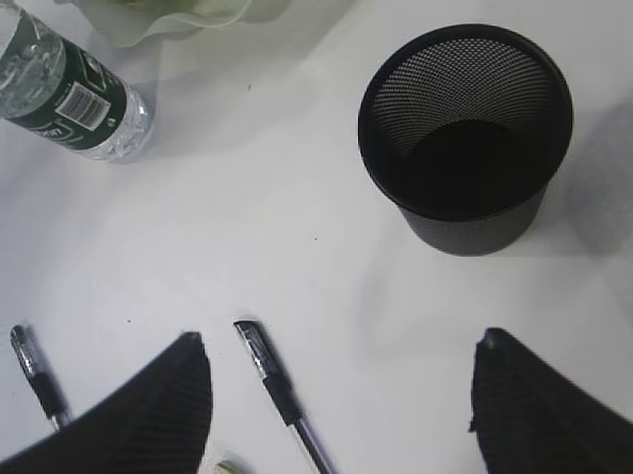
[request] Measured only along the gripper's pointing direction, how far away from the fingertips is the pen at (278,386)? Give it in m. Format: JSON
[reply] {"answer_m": 0.144}
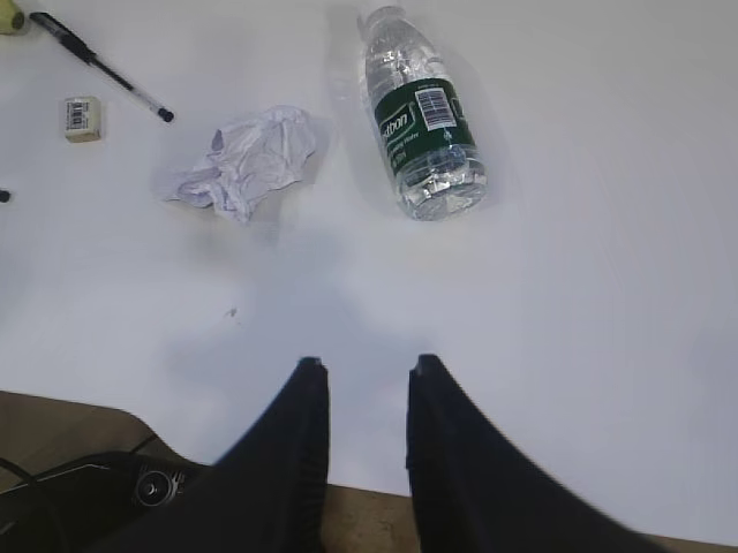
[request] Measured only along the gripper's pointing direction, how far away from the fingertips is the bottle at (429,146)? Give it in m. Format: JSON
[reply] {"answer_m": 0.270}
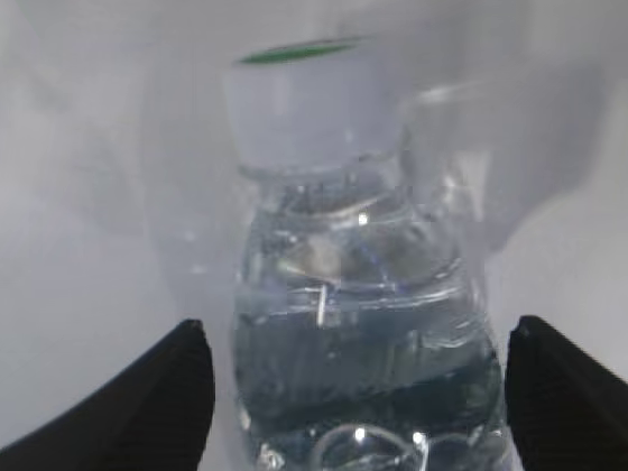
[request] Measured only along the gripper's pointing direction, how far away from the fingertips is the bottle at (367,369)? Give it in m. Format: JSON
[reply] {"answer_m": 0.014}
